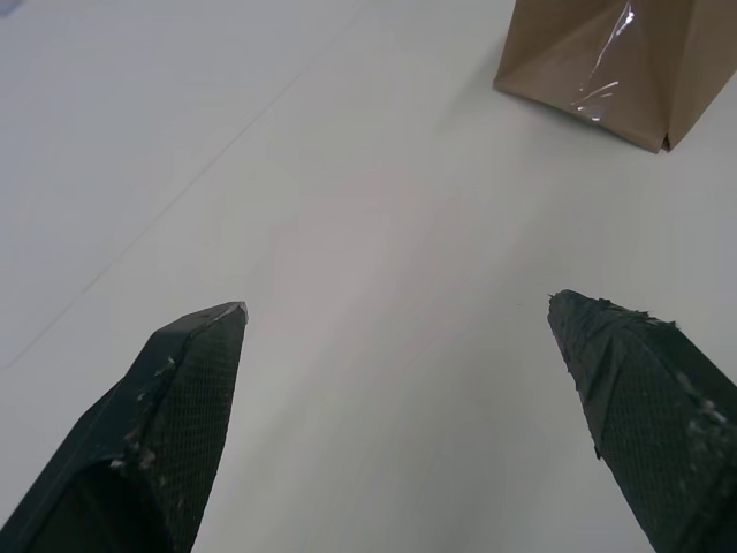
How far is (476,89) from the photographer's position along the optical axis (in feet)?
0.990

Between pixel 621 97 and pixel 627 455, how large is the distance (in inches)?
9.60

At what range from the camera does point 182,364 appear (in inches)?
2.68

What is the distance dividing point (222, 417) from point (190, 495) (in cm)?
1.7

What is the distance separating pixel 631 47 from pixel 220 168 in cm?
27.0

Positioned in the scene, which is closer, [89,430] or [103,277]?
[89,430]

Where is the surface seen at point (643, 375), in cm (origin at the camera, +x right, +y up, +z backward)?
(4.3, -1.5, -7.0)

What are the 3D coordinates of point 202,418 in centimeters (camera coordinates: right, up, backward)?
(-2.7, -2.3, -7.3)

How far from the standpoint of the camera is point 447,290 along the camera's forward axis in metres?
0.234

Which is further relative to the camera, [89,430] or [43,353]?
[43,353]

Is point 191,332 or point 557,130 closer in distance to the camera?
point 191,332

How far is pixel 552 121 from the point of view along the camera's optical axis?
275 mm

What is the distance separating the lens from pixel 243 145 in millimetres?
337

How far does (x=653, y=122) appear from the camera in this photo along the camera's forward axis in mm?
248

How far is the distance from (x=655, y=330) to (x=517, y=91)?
0.252m

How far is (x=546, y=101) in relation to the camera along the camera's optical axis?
0.277 meters

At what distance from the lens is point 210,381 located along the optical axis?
0.254ft
